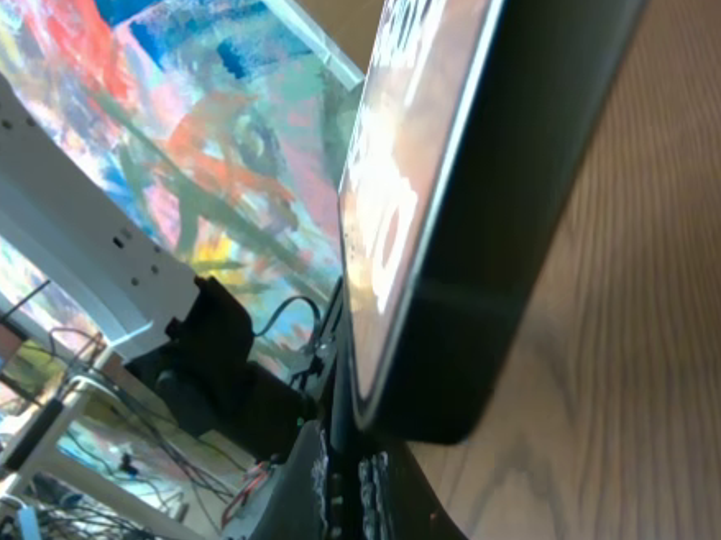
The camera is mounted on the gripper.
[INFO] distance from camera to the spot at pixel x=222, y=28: 32 in.
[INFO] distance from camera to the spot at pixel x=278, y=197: 41 in.
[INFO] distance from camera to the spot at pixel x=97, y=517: 60 in.
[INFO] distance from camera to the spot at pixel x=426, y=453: 14 in.
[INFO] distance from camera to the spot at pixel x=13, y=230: 12 in.
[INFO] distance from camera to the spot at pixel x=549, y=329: 14 in.
